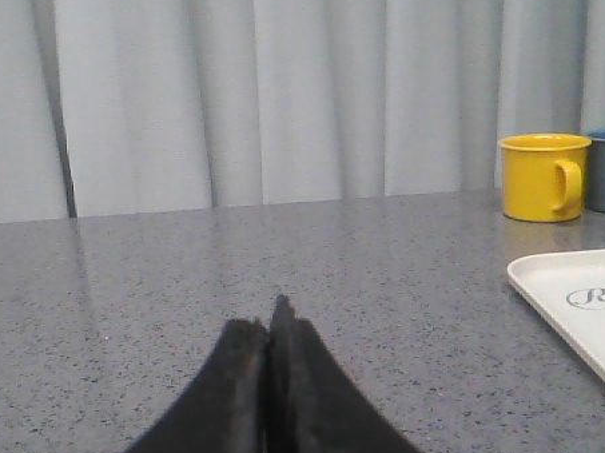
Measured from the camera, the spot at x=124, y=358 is 38.7 cm away.
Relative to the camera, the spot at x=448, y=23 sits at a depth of 68.7 cm.
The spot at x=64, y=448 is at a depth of 30.2 cm.
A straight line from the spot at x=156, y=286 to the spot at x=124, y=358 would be 12.0 cm long.
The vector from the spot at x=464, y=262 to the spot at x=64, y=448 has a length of 32.3 cm.
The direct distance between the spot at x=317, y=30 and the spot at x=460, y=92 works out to 17.0 cm.
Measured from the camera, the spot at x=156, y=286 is 50.2 cm away.
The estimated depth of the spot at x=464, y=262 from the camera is 51.2 cm.
